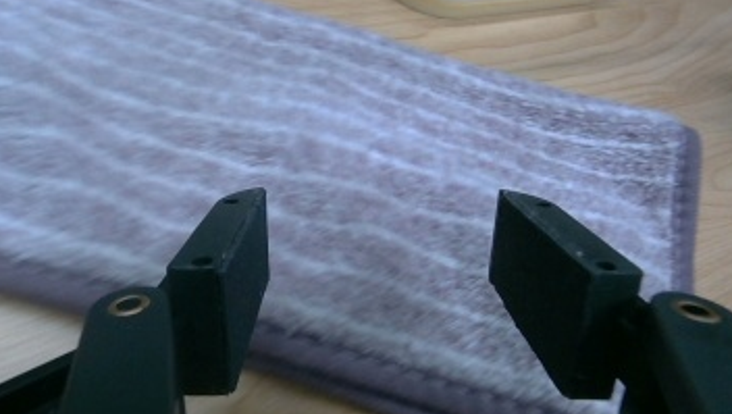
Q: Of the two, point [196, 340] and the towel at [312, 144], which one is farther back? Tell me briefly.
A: The towel at [312, 144], I'd say.
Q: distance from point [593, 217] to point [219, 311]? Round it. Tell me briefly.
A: They're about 16 cm apart.
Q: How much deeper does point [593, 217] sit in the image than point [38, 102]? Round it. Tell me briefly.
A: Just about 3 cm.
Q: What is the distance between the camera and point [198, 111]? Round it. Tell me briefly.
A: 16 cm.
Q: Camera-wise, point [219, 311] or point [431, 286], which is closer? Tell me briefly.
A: Point [219, 311] is closest.
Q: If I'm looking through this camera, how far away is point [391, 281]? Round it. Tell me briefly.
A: That's 14 cm.
